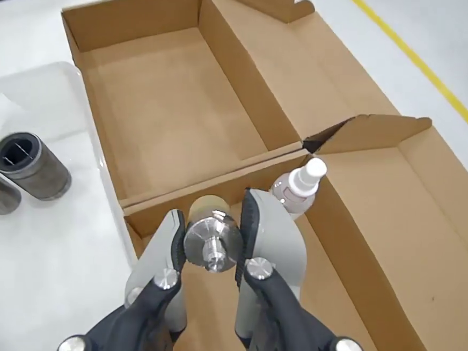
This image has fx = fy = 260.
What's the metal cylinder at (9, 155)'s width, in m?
0.051

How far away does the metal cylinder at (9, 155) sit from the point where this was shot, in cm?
26.5

